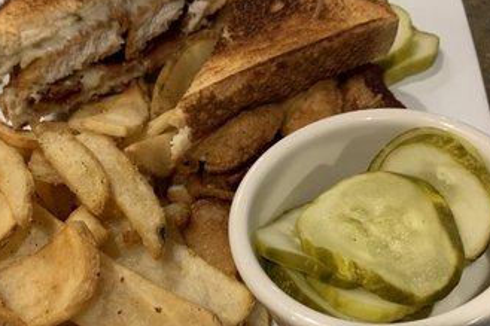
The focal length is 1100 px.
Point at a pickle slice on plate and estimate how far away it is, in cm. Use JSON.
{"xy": [386, 237], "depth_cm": 31.3}
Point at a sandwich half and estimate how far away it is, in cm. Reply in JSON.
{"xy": [99, 11], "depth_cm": 46.2}
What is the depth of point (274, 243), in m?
0.327
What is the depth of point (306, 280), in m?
0.325
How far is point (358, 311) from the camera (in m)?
0.310
